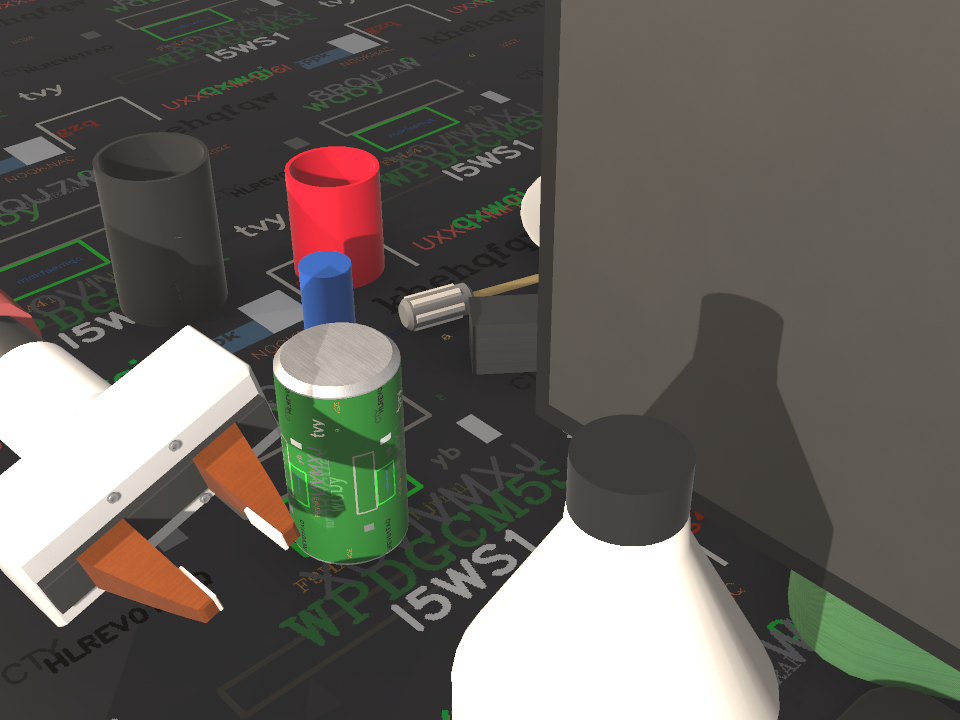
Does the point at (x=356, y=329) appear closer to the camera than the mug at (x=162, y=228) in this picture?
yes
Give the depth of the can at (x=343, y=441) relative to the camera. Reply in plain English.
About 665 mm.
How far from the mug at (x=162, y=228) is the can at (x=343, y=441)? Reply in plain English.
It's about 282 mm.
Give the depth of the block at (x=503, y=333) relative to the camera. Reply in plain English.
849 mm, roughly.
